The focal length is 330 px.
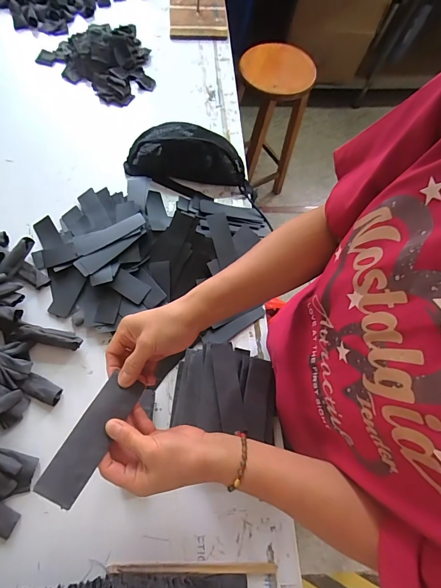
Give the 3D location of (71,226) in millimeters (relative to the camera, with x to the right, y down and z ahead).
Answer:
(-351, -155, 732)

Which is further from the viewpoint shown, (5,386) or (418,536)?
(5,386)

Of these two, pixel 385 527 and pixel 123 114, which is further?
pixel 123 114

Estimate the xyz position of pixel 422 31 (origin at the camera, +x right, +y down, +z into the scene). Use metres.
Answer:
(1.040, -1.383, 1.945)

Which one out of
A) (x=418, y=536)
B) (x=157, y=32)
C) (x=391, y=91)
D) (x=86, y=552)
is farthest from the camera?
(x=391, y=91)

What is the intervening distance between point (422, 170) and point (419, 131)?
3.6cm

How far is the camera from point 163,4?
113.0 centimetres

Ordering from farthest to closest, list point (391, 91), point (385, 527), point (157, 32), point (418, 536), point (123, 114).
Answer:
point (391, 91), point (157, 32), point (123, 114), point (385, 527), point (418, 536)

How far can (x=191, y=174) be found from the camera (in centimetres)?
82.5

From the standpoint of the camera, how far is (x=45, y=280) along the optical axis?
0.669 meters

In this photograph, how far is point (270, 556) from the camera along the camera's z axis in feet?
1.796

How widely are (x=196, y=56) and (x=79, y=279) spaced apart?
817 mm

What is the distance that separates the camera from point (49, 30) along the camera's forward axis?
979 mm

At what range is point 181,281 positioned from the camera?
68.2 cm

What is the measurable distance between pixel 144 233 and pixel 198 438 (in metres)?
0.467

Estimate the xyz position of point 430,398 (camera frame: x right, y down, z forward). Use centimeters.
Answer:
(14.4, 7.4, 25.1)

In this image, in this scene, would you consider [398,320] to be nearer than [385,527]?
Yes

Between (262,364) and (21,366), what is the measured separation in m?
0.451

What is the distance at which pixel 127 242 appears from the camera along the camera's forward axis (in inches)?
27.17

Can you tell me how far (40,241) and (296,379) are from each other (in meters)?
0.614

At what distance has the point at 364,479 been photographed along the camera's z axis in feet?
1.098

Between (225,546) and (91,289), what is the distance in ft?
1.736

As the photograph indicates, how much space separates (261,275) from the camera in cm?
42.9
